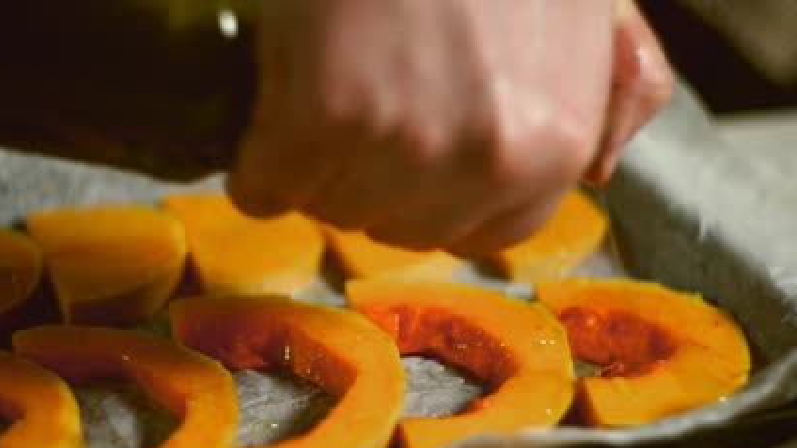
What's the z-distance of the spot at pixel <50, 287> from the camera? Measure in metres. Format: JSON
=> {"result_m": 0.767}
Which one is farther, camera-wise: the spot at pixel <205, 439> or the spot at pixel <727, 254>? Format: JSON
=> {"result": "spot at pixel <727, 254>"}
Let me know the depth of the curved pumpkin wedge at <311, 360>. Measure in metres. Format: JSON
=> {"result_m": 0.705}
